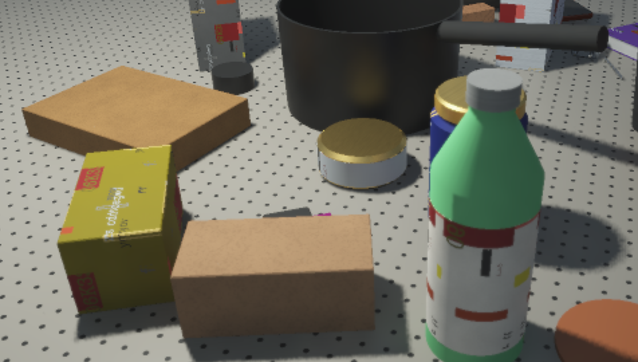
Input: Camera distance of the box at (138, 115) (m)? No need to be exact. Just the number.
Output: 0.72
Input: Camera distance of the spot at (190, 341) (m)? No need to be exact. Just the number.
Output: 0.49
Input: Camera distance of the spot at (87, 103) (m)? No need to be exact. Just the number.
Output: 0.75
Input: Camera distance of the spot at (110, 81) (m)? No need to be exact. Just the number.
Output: 0.80
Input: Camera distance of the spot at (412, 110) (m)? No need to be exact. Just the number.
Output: 0.71
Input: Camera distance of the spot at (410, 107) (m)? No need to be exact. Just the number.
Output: 0.71
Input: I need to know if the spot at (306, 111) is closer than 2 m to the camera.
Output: yes
